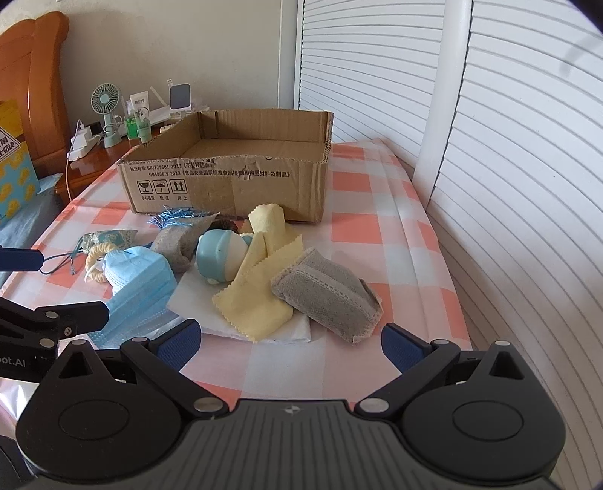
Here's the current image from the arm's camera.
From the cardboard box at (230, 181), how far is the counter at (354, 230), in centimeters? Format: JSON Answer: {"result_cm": 14.4}
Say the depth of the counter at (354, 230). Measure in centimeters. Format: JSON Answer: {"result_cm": 30.5}
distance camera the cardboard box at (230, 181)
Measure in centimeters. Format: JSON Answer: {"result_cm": 28.0}
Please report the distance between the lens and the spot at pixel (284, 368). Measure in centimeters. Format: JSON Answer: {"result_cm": 19.0}
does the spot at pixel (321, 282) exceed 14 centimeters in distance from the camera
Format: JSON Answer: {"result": true}
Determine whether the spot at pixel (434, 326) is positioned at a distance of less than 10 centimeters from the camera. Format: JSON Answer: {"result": false}
